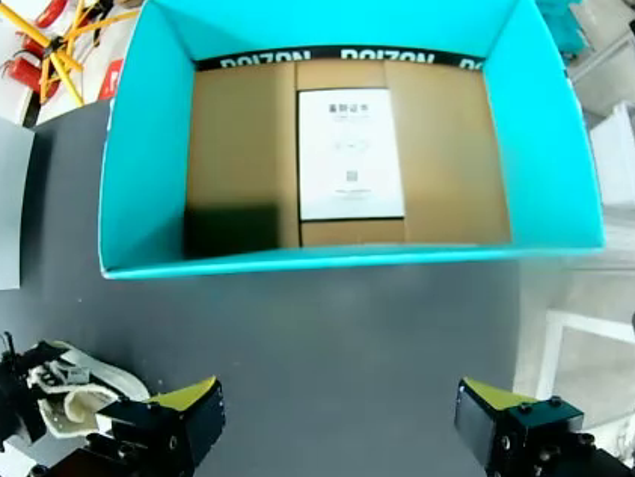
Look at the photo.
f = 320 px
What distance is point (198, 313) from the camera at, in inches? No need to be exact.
approx. 14 in

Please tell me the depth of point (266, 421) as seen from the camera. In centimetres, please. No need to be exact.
approx. 33 cm

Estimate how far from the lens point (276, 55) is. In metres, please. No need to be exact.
approx. 0.35 m

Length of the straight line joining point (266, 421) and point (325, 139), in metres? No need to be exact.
approx. 0.34 m

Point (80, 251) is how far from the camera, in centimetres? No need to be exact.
approx. 37 cm

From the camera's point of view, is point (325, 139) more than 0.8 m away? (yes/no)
no

